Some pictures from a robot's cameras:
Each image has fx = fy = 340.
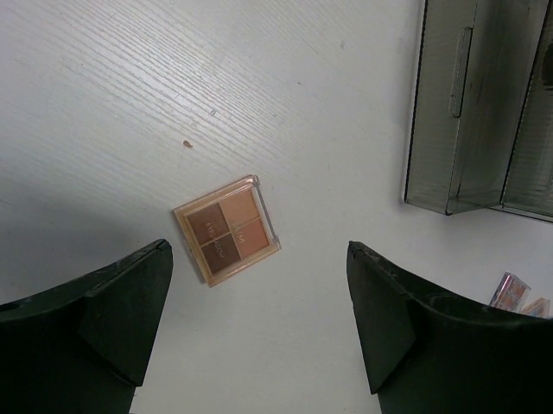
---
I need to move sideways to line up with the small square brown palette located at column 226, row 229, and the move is 1.1 inches to the left.
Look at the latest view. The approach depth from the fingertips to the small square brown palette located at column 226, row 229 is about 2.9 inches.
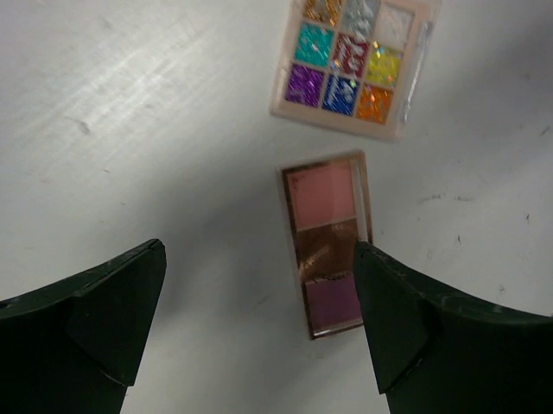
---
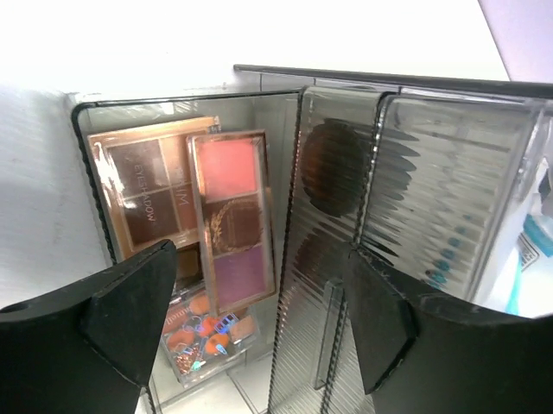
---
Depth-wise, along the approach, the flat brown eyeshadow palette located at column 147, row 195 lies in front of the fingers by 1.4 inches.
